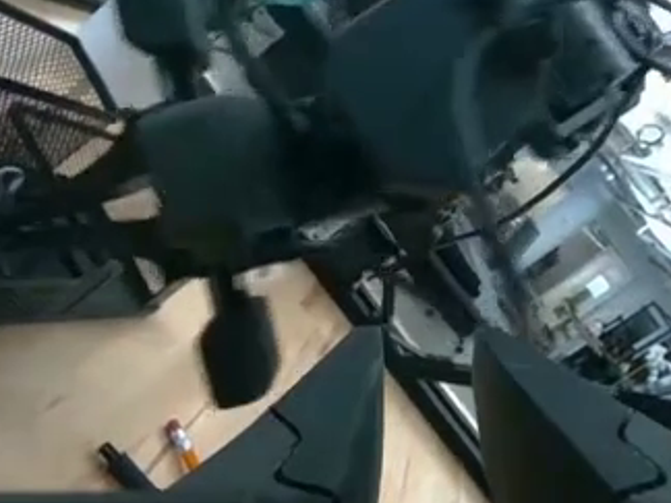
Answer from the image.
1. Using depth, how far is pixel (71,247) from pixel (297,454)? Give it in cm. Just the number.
31.1
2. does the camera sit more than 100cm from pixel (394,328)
No
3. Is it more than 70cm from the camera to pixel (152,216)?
No
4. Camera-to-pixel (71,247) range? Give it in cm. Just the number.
34.7
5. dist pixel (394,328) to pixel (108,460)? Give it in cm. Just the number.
52.8
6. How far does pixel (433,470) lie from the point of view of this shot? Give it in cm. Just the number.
69.0
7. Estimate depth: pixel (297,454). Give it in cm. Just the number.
6.5
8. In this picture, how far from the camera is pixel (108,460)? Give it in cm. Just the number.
32.5
